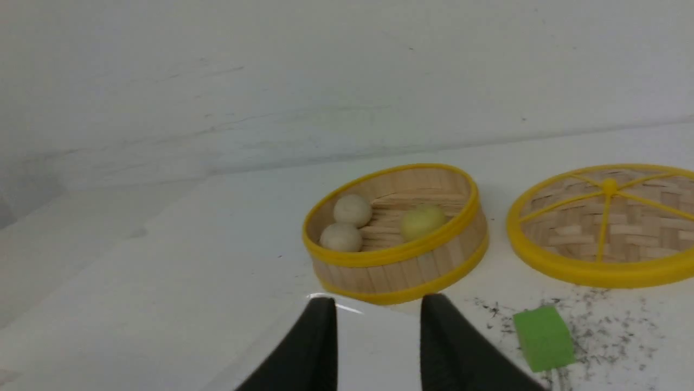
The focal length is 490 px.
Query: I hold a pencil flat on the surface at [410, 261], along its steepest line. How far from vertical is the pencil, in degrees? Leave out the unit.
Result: 0
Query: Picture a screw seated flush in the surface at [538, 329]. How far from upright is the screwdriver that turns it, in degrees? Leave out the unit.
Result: 5
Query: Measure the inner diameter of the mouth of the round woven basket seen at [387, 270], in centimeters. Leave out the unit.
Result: 20.9
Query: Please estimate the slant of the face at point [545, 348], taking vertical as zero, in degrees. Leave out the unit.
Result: 4
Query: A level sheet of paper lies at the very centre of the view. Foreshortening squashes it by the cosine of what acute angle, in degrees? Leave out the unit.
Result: 66
